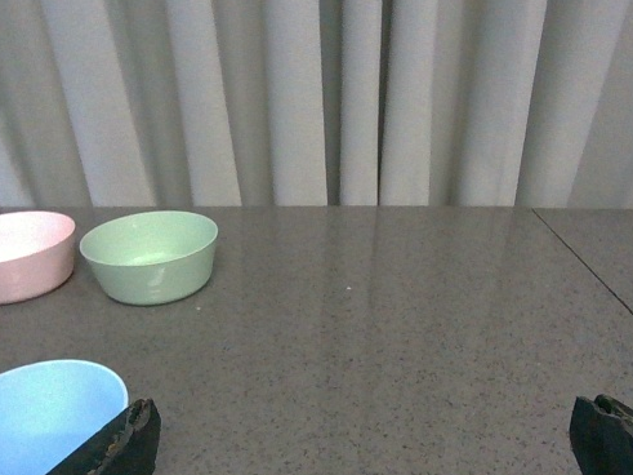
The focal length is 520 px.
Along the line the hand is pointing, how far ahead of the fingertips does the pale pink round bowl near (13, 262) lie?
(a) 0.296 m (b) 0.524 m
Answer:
a
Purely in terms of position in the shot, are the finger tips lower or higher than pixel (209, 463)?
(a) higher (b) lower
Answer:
a
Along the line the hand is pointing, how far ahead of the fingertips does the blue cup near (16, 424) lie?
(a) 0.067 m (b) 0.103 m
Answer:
b
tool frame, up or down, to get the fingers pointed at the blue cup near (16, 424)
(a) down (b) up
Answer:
a
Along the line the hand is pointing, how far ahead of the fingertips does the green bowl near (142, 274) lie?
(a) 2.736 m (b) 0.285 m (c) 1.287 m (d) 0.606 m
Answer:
b
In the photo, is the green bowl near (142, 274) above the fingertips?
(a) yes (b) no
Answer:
a
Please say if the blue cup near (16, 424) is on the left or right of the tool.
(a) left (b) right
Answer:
a
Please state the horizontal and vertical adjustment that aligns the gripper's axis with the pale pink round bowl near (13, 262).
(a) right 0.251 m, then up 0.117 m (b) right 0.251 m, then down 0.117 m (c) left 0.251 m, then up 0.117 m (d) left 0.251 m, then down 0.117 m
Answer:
d
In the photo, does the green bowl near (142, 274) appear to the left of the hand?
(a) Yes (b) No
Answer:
a
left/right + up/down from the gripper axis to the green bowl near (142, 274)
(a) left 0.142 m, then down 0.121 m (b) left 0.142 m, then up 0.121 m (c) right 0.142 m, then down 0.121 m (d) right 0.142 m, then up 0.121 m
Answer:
a
